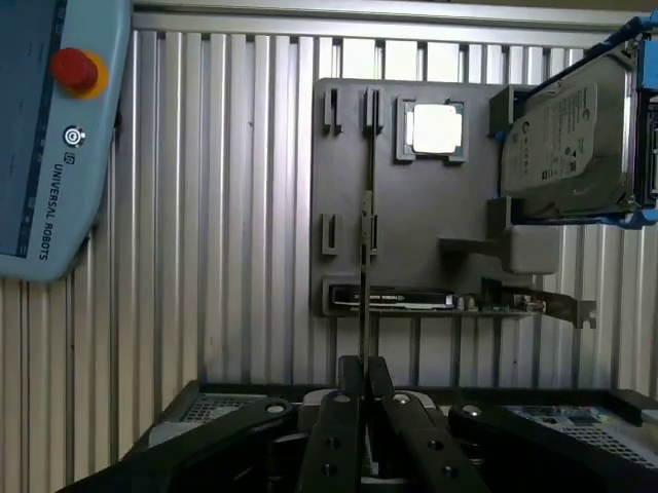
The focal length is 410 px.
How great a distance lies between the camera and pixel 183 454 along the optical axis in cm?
8.2

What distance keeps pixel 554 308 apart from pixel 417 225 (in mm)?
133

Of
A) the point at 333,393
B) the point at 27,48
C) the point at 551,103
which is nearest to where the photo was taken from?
the point at 333,393

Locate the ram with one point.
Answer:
(364, 257)

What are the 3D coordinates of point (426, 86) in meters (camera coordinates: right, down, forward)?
(0.090, -0.151, 0.368)

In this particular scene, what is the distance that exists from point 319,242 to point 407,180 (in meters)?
0.099

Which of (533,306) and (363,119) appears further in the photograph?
(363,119)

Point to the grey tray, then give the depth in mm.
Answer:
(411, 267), 371 mm

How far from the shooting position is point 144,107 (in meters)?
0.364

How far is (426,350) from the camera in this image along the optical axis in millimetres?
385

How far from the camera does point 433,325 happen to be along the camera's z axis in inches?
15.13

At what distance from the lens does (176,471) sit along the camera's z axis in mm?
77

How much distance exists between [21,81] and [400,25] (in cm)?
32.6

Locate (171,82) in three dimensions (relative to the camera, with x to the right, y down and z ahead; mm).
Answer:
(-143, -154, 365)

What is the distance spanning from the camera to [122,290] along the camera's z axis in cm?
36.6

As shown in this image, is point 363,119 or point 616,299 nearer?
point 363,119

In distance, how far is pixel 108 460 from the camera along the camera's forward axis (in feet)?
1.212

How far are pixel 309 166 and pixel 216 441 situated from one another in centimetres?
30.8

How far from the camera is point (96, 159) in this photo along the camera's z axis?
32.2 centimetres
